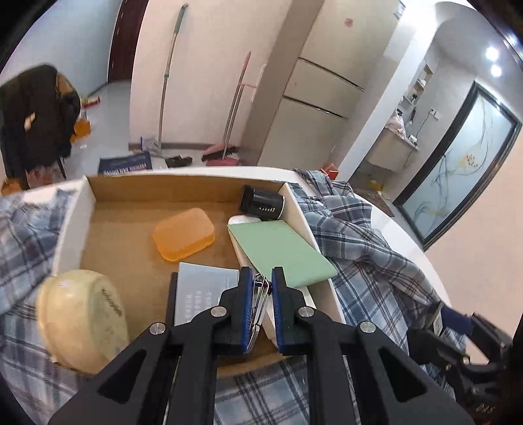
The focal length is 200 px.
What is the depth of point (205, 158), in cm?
139.1
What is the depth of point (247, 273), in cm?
11.0
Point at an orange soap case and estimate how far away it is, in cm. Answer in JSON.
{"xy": [184, 234], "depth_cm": 17.7}
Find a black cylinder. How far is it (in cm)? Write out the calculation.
Location: (261, 204)
Edges: (241, 200), (282, 209)
Size in the image = sqrt((282 - 241)^2 + (209 - 200)^2) = 42 px
Actual size ≈ 4.7 cm
Depth = focal length * actual size / size in the image = 200 * 4.7 / 42 = 22.4 cm
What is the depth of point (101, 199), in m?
0.173
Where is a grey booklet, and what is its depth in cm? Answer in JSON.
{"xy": [204, 294], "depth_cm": 13.3}
